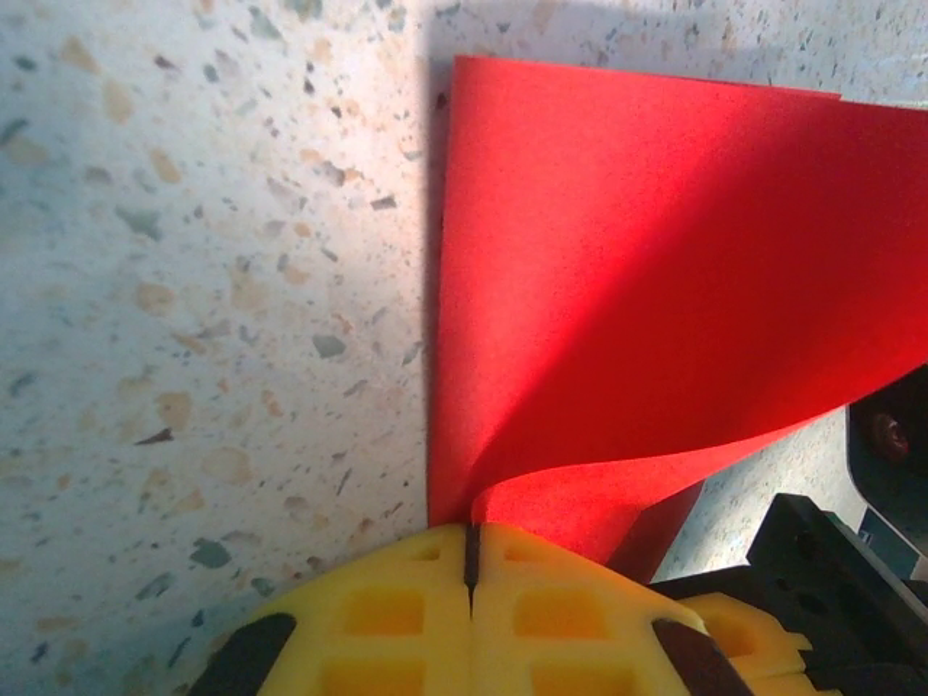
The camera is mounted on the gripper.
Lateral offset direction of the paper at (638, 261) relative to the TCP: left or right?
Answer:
Right.
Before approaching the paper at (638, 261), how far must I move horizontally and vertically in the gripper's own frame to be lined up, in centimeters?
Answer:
2.5 cm right and 4.5 cm up.
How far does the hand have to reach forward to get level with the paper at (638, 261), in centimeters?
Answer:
1.7 cm.
